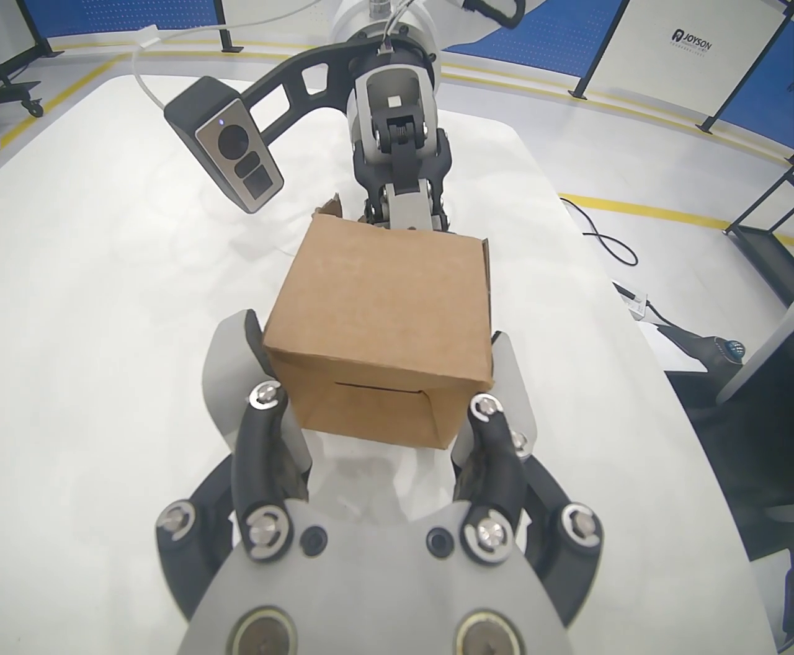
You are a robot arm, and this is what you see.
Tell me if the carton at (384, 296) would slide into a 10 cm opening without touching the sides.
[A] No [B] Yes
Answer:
[B]
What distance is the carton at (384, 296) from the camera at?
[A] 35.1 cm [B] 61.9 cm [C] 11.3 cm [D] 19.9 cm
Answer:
[C]
